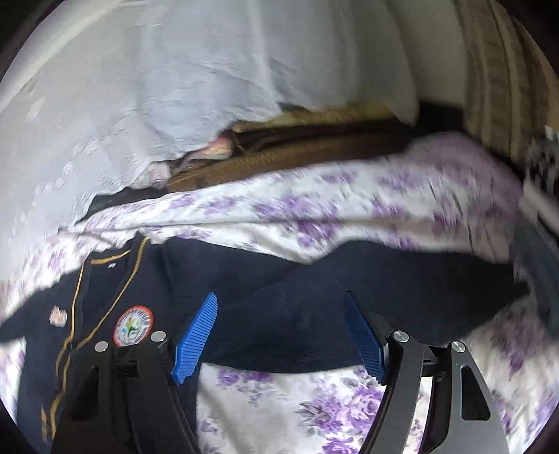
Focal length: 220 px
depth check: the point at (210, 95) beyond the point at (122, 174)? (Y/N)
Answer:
N
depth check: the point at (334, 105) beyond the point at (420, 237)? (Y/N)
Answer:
Y
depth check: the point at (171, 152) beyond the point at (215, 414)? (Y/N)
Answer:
Y
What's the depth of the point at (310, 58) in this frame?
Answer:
372 mm
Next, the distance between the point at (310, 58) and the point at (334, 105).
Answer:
139 mm
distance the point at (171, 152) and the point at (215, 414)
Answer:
517 mm
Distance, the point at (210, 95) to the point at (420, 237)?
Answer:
475 mm
